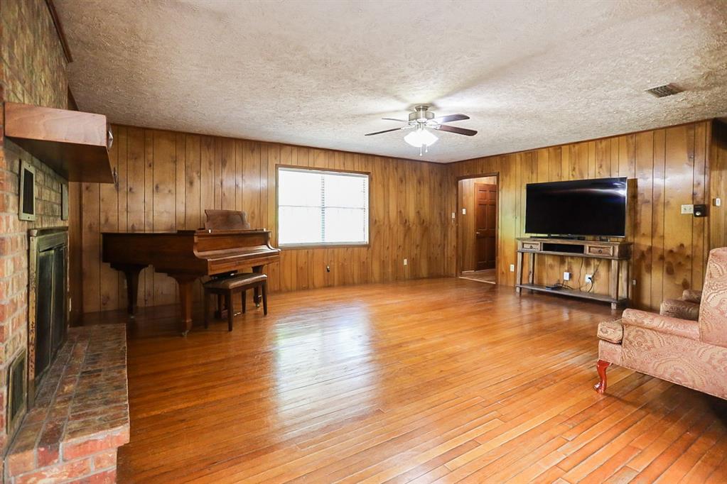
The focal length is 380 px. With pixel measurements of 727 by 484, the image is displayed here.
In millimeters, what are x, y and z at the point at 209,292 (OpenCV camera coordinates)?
(-1579, 513, 3910)

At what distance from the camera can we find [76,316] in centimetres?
442

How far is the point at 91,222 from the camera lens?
4703 mm

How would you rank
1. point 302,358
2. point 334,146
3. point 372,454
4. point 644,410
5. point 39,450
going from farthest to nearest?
1. point 334,146
2. point 302,358
3. point 644,410
4. point 372,454
5. point 39,450

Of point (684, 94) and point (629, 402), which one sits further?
point (684, 94)

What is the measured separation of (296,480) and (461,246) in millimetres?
6840

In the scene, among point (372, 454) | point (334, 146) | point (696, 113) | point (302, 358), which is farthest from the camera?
point (334, 146)

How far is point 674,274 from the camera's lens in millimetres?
4793

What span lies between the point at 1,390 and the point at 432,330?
330 cm

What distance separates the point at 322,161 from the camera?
643cm

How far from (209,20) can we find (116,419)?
2237 millimetres

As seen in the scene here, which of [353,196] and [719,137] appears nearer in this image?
[719,137]

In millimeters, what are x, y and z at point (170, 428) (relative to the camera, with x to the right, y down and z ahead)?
(-1043, 1007, 2061)

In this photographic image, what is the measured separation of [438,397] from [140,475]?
1.65 m

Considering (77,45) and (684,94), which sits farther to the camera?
(684,94)

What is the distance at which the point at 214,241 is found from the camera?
378 cm

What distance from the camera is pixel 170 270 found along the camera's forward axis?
3.64m

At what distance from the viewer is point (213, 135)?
17.6 feet

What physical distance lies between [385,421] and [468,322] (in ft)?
7.67

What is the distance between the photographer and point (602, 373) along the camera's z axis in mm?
2527

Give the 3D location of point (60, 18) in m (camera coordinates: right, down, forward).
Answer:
(-1.83, -1.35, 2.30)

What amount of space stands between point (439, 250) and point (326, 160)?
3.10m

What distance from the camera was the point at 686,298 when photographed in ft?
10.4
